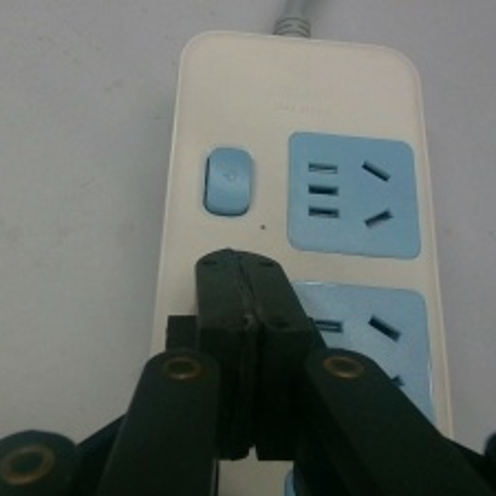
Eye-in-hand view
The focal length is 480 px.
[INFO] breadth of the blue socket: 0.034 m.
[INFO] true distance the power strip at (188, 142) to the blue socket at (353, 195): 0.045 m.
